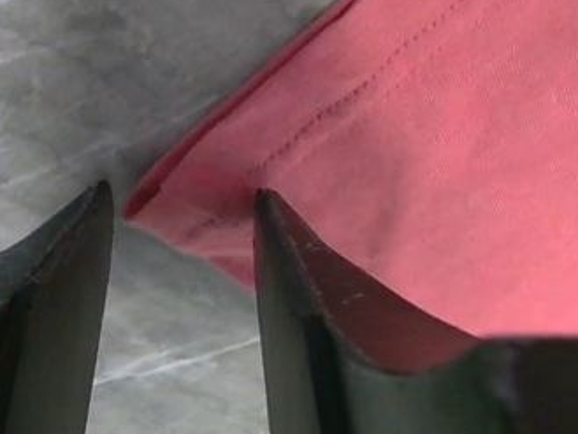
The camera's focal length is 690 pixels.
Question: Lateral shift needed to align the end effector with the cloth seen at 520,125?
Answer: 0.07m to the right

